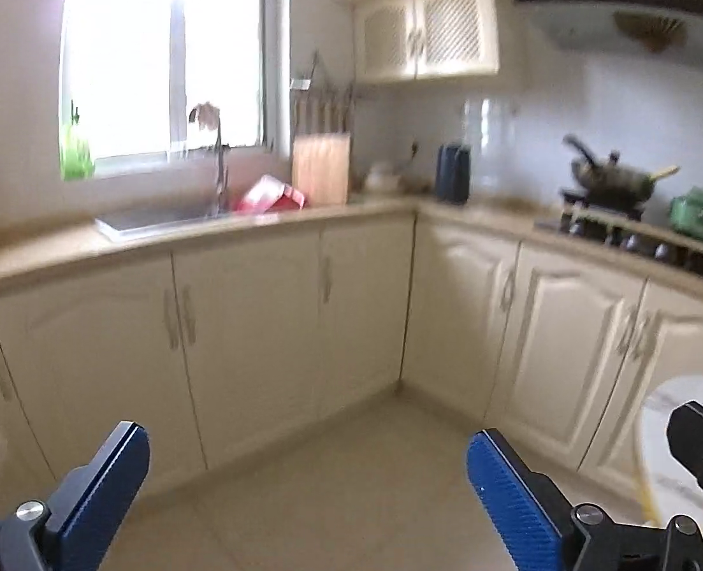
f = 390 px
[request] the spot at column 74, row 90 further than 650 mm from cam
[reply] Yes
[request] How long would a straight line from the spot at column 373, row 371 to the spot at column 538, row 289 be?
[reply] 70.6 cm
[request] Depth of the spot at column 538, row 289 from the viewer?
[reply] 109.9 cm
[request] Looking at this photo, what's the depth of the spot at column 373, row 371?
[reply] 152.2 cm
